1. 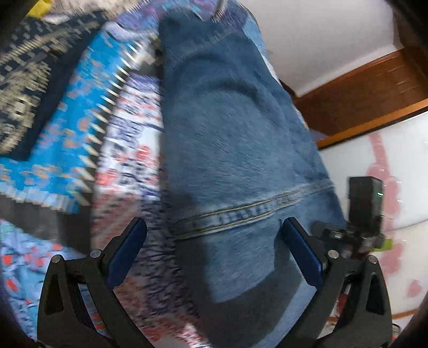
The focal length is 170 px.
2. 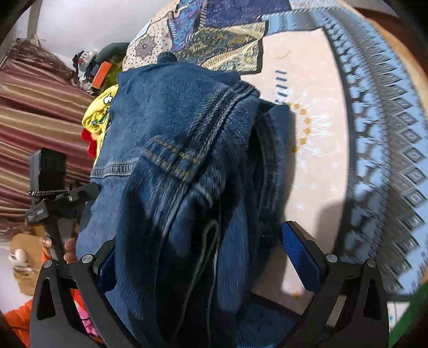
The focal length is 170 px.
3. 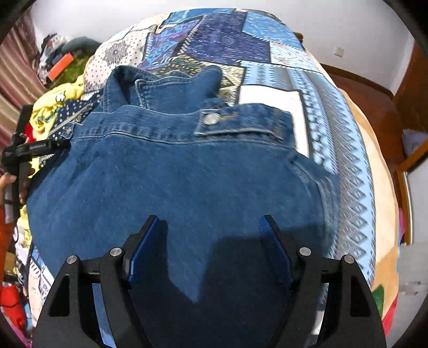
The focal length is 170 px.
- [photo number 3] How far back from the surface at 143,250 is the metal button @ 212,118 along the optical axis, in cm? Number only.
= 7.6
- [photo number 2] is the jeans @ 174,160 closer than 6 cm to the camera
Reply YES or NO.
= NO
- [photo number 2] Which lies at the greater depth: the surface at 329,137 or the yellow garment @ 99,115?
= yellow garment @ 99,115
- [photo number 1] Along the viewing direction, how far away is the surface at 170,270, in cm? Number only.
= 9.9
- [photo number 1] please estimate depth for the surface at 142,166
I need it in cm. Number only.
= 11.8
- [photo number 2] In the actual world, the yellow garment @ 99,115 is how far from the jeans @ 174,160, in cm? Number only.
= 64.0
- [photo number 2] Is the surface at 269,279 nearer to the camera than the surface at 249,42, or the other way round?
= surface at 269,279
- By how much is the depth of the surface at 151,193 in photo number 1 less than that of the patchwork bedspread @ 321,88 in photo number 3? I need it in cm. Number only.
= 7.9
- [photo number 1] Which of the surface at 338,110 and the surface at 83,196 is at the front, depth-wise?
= surface at 83,196
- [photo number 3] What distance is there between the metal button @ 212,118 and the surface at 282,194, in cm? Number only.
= 9.5
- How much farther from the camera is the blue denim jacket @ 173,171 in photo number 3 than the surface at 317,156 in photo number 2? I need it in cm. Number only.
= 4.1
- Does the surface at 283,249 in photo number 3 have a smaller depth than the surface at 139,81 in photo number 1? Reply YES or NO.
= YES
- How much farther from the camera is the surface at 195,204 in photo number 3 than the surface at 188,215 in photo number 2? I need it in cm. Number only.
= 4.9
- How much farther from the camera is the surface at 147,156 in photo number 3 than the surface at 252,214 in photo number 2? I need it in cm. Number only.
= 5.9
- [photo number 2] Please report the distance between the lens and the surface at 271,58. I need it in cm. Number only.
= 14.5
